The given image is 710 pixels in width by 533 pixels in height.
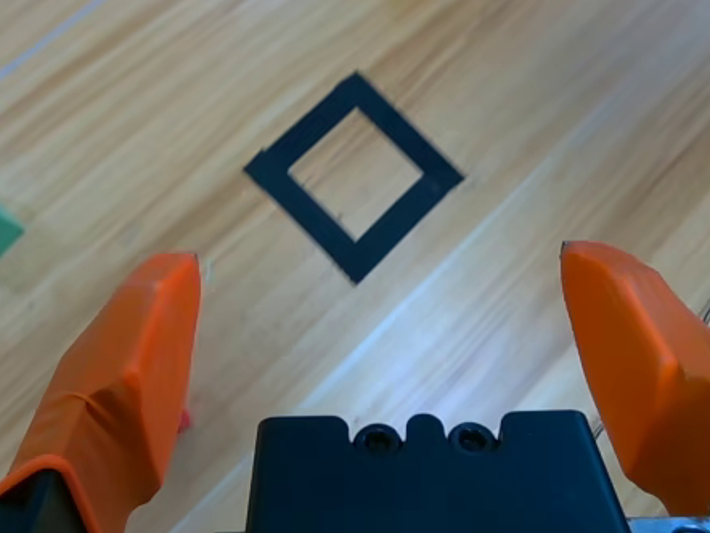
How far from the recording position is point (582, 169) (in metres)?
0.416

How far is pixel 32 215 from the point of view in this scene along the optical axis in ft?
1.247

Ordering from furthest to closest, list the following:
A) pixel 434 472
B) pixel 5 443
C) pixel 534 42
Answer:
pixel 534 42 > pixel 5 443 > pixel 434 472

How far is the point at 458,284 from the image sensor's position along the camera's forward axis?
1.296 feet

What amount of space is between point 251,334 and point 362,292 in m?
0.071

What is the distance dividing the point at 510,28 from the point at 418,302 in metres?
0.203

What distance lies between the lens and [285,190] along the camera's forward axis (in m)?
0.396

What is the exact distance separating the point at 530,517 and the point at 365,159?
1.145 feet

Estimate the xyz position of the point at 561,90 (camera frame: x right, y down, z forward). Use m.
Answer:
(0.140, -0.120, 0.425)

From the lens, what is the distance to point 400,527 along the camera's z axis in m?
0.069

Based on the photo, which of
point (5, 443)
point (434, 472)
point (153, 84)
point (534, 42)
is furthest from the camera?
point (534, 42)

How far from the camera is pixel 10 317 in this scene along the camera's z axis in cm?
36.9

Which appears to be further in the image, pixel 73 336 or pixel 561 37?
pixel 561 37

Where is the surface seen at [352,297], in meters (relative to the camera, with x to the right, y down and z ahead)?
(-0.002, 0.019, 0.388)

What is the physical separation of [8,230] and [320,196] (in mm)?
185

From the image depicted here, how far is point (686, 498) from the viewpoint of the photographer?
9.8 centimetres

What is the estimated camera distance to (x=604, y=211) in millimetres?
412

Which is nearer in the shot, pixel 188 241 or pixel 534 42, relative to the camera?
pixel 188 241

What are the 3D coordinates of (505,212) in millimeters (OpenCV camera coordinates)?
(96, -35, 406)

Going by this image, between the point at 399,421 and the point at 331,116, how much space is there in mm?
196

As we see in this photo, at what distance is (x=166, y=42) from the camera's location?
0.407 metres

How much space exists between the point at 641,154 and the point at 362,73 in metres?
0.195

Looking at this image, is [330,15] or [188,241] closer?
[188,241]
